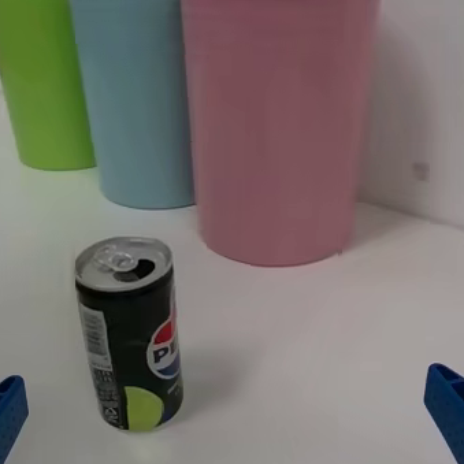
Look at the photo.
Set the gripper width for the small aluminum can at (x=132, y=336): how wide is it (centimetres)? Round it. 5 centimetres
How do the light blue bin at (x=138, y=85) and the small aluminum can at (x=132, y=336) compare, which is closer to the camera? The small aluminum can
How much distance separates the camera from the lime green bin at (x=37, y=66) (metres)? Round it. 0.61 metres
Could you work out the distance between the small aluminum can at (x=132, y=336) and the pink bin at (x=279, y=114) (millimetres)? 209 millimetres
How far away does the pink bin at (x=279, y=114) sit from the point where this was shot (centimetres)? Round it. 40 centimetres
